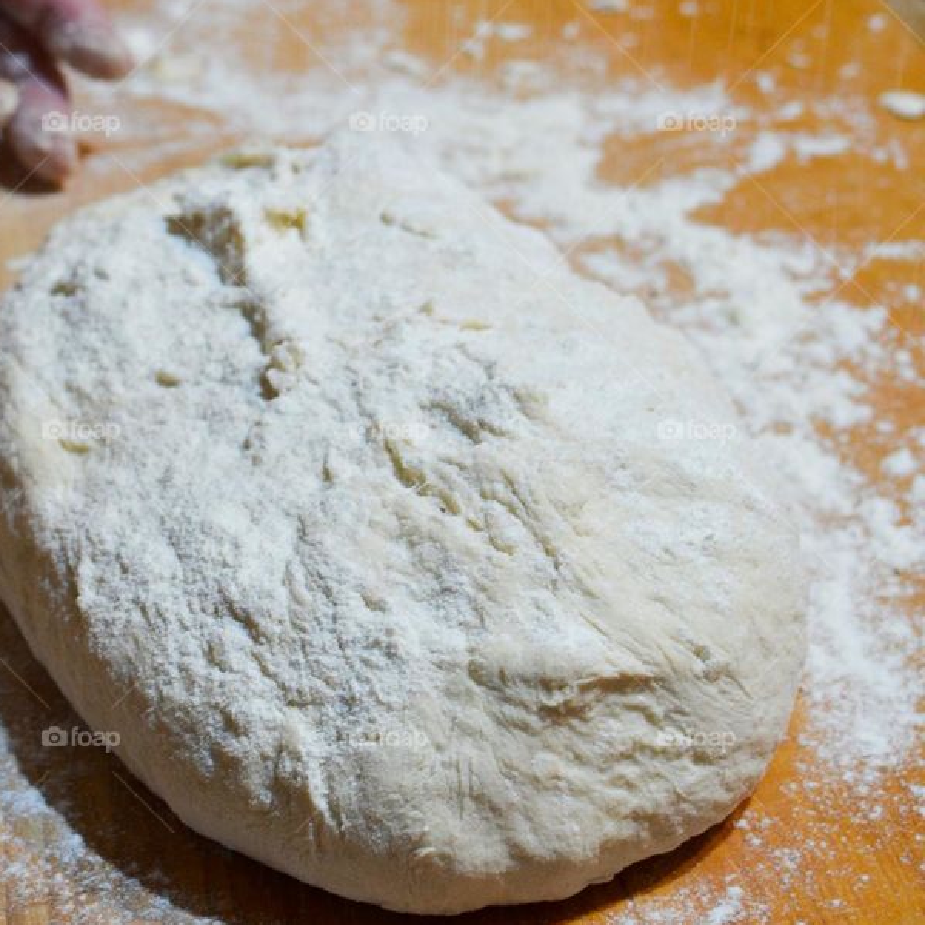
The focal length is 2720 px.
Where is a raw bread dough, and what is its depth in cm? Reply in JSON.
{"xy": [384, 531], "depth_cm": 70.0}
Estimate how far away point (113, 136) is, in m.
0.899
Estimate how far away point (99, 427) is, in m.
0.747
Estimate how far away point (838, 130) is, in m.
0.890
